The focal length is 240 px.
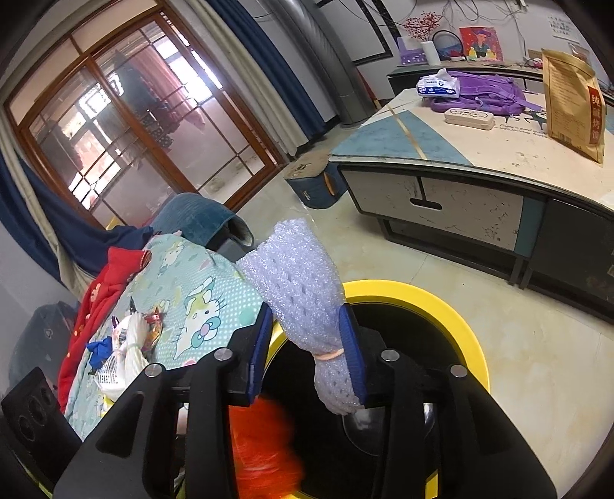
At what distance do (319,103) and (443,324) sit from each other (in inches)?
93.41

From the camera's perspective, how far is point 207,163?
73.23 inches

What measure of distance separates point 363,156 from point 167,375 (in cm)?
70.2

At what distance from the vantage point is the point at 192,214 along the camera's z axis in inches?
39.34

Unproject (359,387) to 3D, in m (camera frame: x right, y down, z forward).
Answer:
(0.017, 0.043, 0.065)

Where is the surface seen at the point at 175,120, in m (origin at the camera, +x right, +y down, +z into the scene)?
(-1.093, -1.116, 1.547)

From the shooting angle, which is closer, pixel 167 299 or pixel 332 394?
pixel 332 394

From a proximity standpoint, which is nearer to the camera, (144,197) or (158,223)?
(158,223)

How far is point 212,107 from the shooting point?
5.557 ft

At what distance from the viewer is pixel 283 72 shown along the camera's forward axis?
158.5 centimetres

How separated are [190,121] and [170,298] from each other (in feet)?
6.244

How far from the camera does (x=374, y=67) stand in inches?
64.23

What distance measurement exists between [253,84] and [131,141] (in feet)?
3.647

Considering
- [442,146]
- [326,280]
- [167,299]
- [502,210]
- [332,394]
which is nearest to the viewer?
[326,280]

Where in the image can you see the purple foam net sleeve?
[299, 284]

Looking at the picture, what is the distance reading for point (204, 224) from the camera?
3.165 feet

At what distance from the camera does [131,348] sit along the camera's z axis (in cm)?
24.2

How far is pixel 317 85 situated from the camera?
1919 millimetres
